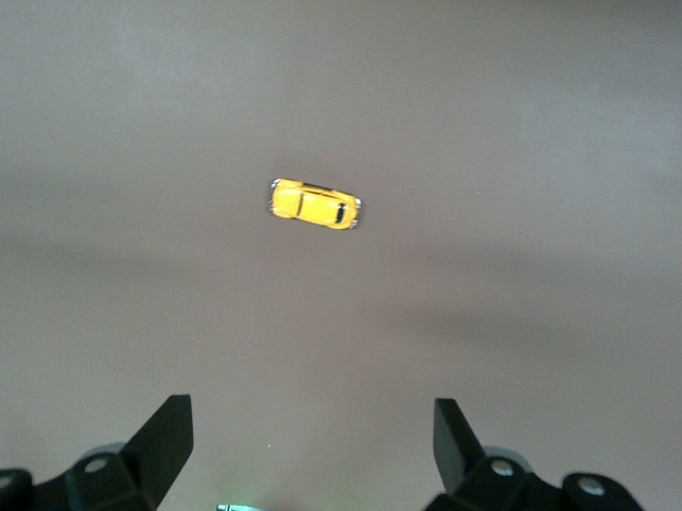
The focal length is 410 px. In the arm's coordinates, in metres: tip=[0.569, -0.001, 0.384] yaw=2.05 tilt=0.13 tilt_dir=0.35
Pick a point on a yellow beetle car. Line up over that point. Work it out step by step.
Yellow beetle car: at (330, 208)
Where the gripper would land: (337, 231)
Error right in the image ≈ -0.006 m
Error up in the image ≈ 0.034 m
Image right, in the arm's axes = (cos(yaw), sin(yaw)) = (cos(2.05), sin(2.05)) = (-0.461, 0.887)
Image up, in the arm's axes = (-sin(yaw), cos(yaw)) = (-0.887, -0.461)
Move = error right × image right + error up × image up = -0.006 × (-0.461, 0.887) + 0.034 × (-0.887, -0.461) = (-0.027, -0.021) m
Goal = tip + move = (0.569, -0.001) + (-0.027, -0.021) = (0.542, -0.022) m
Distance to move = √((-0.027)² + (-0.021)²) = 0.034 m
Lined up already (within 0.02 m)? 0.034 ≥ 0.02, so no
